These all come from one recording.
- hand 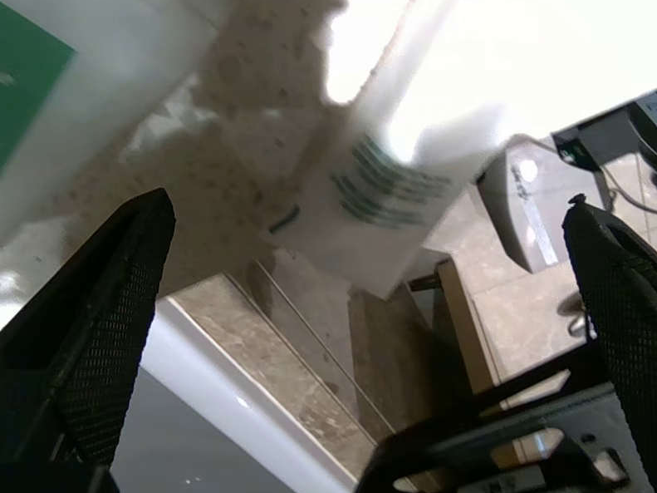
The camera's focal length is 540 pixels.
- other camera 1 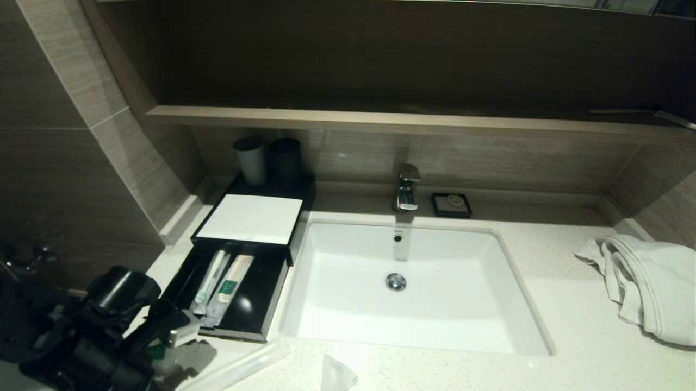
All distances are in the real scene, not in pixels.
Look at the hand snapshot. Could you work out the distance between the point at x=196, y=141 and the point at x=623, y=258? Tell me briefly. Estimated: 93 millimeters.
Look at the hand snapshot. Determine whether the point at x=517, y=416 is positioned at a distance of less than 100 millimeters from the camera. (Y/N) N
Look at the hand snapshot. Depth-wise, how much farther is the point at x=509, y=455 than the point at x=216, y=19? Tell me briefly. 141 millimeters more distance.
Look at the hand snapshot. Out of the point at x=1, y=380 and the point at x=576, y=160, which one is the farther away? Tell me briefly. Probably the point at x=576, y=160.
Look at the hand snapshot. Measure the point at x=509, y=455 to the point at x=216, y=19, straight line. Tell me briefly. Looks like 227 millimeters.
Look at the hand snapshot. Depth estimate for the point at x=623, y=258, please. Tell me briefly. Looks like 99 millimeters.
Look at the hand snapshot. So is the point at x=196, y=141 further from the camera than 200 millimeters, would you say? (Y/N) N
